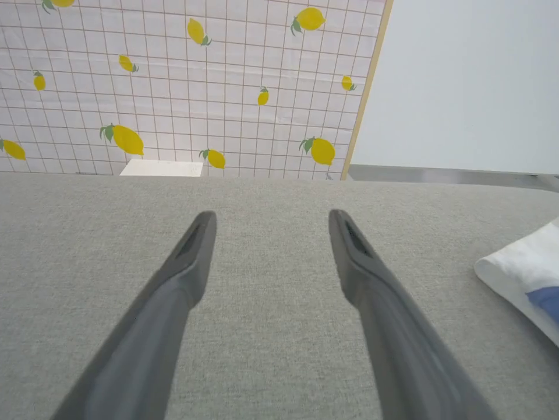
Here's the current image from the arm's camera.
Give an estimate of the distance between the lemon-print screen at (x=151, y=87) and pixel (x=529, y=328). I need it in centimetres. No need to be exact. Leave out the unit. 85
Give an estimate of the distance between pixel (x=425, y=276) and pixel (x=416, y=146). I need it in centimetres. No need to be exact. Leave out the unit. 98
Give an estimate of the distance between pixel (x=529, y=317) and pixel (x=191, y=76). I need it in centimetres. No need to be exact. Leave out the unit. 79
Give an estimate of the distance between pixel (x=11, y=363) and pixel (x=410, y=140). I need it in centimetres. No need to be exact. Leave out the unit. 119
Pixel (x=11, y=363) — depth (centimetres)? No need to be exact. Leave out the unit. 16
Range to pixel (x=425, y=276) (centimetres)? No need to be exact. Leave out the unit. 26
Could you check which is nearer to the camera, the lemon-print screen at (x=151, y=87) or pixel (x=410, y=140)? lemon-print screen at (x=151, y=87)
For pixel (x=529, y=328) and pixel (x=191, y=76), which is farther from the camera? pixel (x=191, y=76)
